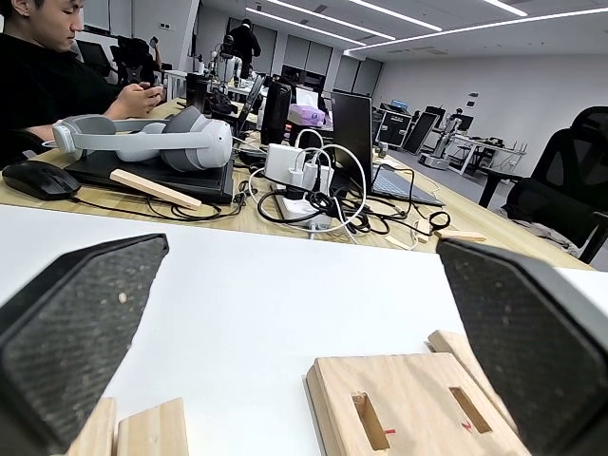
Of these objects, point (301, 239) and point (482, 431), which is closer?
point (482, 431)

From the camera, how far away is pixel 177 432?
180mm

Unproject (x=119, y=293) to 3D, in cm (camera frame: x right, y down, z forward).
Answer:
(-4.3, 1.4, 6.8)

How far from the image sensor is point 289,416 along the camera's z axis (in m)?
0.22

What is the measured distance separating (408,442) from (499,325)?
0.18m

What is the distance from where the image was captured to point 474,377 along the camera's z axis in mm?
262

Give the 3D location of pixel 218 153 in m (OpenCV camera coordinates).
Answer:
(-0.158, -0.155, 0.547)

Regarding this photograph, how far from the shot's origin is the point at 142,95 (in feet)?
2.97

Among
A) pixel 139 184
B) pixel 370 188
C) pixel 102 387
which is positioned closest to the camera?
pixel 102 387

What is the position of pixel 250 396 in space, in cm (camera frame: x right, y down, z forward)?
(-4.1, 12.7, 22.7)

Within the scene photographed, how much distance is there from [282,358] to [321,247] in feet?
0.77

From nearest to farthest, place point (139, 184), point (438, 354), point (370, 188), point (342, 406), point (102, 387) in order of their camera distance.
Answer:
1. point (102, 387)
2. point (342, 406)
3. point (438, 354)
4. point (139, 184)
5. point (370, 188)

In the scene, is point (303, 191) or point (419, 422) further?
point (303, 191)

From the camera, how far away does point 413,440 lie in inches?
7.76

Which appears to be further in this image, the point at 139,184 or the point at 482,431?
the point at 139,184

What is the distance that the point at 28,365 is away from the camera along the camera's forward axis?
0.05 m

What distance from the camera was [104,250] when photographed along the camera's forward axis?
0.214 feet

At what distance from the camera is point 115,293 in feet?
0.22

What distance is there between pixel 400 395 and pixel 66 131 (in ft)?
2.06

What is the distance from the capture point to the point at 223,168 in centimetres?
66.2

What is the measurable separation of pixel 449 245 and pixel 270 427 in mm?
197

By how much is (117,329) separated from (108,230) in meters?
0.38
